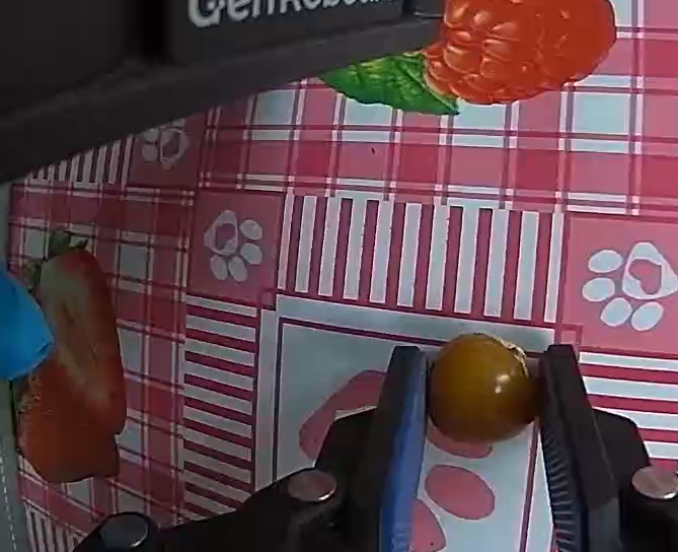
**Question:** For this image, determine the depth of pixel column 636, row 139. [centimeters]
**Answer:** 11.7 centimeters

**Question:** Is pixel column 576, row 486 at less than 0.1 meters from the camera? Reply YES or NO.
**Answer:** YES

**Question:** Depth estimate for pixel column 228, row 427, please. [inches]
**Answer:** 6.5 inches

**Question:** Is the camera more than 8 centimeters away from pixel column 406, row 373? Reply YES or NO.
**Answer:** YES

